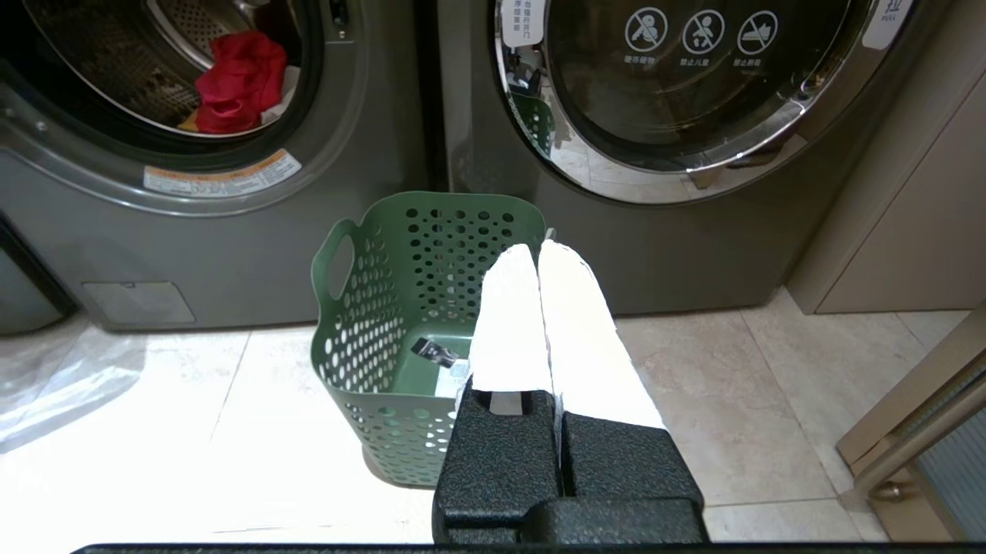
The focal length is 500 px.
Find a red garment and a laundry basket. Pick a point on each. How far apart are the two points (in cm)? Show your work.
Red garment: at (237, 85), depth: about 81.3 cm
Laundry basket: at (429, 237), depth: about 85.6 cm
Gap in the image plane: about 39.5 cm
Depth gap = 85.6 - 81.3 = 4.3 cm
Total distance = sqrt(gap in the image plane^2 + depth gap^2) = sqrt(39.5^2 + 4.3^2) = 39.7 cm
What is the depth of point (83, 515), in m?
0.734
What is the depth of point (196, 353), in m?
0.949
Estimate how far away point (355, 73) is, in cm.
69.9
